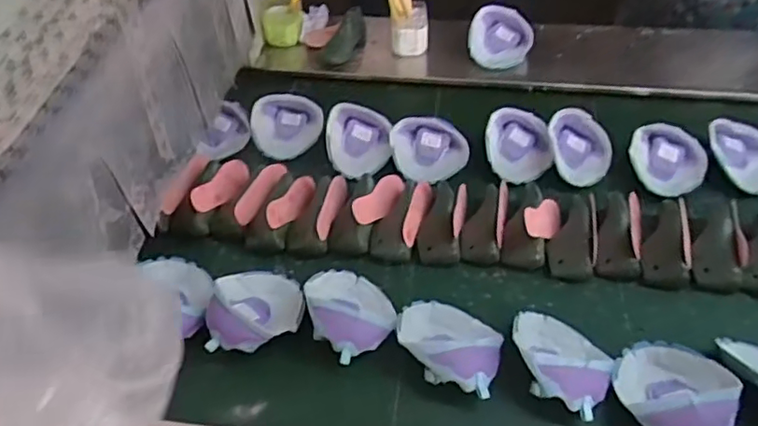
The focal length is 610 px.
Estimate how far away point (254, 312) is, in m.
0.829
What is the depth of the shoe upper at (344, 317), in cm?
84.6
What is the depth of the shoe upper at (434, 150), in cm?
107.6
